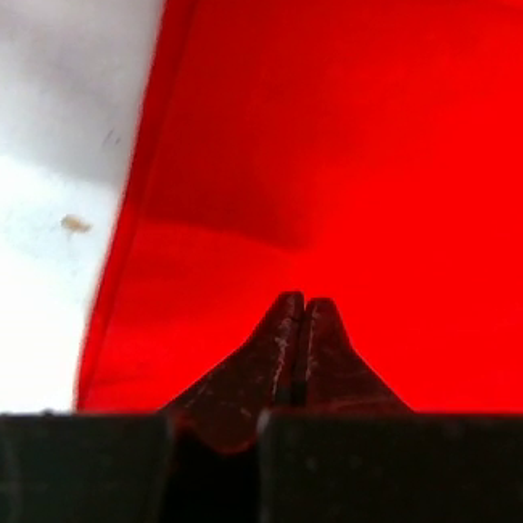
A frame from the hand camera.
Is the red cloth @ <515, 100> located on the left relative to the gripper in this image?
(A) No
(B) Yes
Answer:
(A)
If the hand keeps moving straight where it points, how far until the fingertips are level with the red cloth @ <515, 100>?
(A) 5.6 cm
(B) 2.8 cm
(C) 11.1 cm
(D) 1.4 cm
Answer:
(B)
